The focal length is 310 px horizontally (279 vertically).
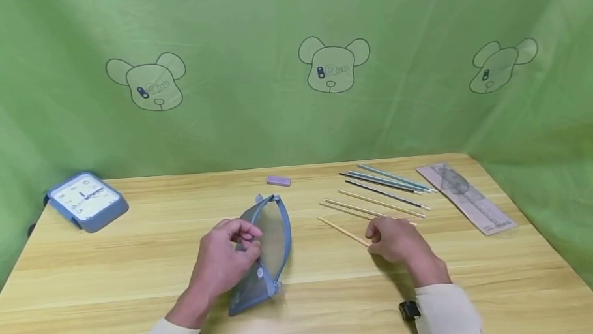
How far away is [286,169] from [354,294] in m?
0.351

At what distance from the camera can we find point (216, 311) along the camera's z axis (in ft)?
1.628

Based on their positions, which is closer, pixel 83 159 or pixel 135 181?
pixel 83 159

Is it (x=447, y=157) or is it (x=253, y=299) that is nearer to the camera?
(x=253, y=299)

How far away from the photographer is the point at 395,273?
56.6 centimetres

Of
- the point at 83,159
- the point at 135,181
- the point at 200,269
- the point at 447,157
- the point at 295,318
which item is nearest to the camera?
the point at 200,269

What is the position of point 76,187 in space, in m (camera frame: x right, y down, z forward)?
(-0.479, 0.050, 0.649)

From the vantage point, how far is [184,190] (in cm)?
70.6

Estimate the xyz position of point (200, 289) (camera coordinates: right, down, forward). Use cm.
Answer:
(-12.2, 17.3, 38.3)

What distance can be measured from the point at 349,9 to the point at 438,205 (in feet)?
1.515

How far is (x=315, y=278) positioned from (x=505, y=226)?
0.409m

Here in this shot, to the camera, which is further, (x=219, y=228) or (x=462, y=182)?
(x=462, y=182)

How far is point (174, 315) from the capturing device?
1.215ft

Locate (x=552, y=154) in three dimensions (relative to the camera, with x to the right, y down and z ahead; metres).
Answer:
(0.461, -0.024, 0.611)

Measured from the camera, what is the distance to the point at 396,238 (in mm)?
492

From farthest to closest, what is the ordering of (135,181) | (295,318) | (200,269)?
(135,181)
(295,318)
(200,269)

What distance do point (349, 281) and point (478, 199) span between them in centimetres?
37.1

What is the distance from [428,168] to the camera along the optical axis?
2.581ft

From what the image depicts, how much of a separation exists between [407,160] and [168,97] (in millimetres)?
575

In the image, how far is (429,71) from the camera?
24.74 inches

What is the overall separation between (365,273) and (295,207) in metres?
0.199

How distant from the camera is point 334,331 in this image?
1.582 ft

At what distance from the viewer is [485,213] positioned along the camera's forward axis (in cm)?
68.3
